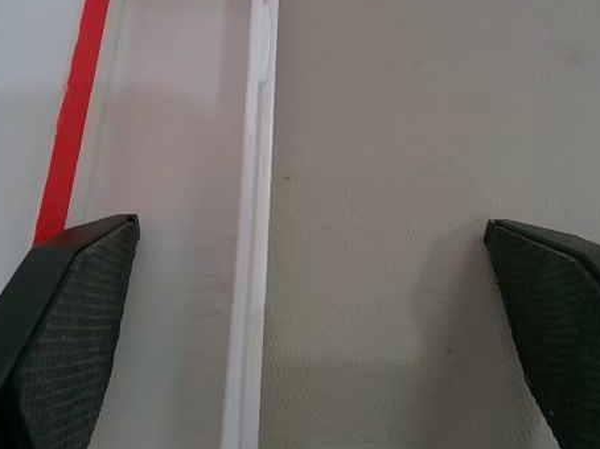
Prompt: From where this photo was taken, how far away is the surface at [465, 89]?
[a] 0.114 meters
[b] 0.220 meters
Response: [a]

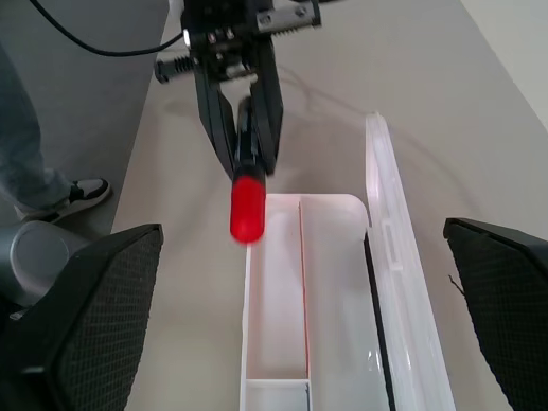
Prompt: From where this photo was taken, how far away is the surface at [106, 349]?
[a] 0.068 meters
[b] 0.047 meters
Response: [a]

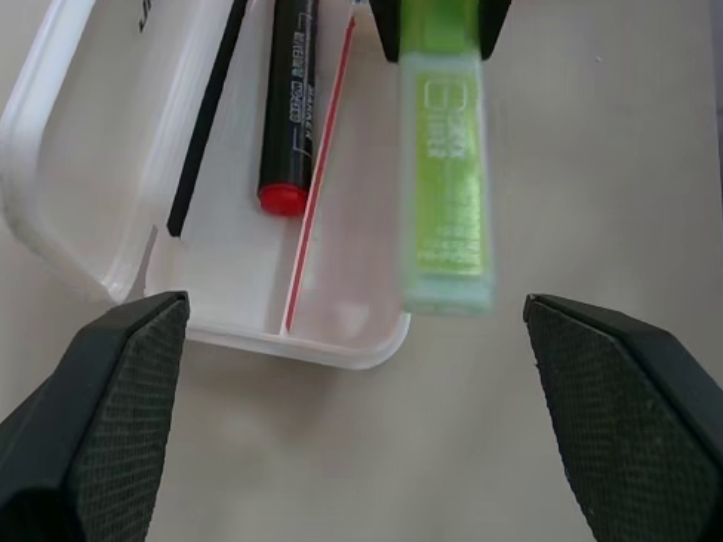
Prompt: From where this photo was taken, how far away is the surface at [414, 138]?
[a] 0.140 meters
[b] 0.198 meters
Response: [a]

